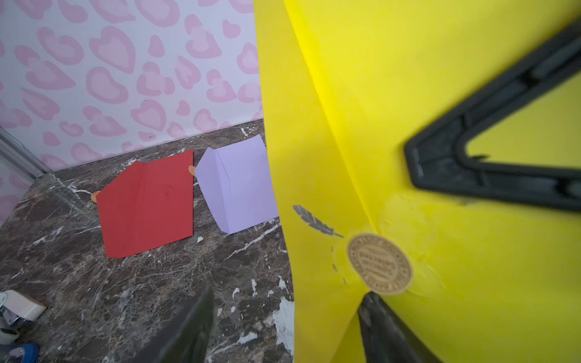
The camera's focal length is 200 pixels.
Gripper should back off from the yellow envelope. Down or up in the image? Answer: Down.
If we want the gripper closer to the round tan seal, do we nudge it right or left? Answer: Right.
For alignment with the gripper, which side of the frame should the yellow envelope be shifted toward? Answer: Left.
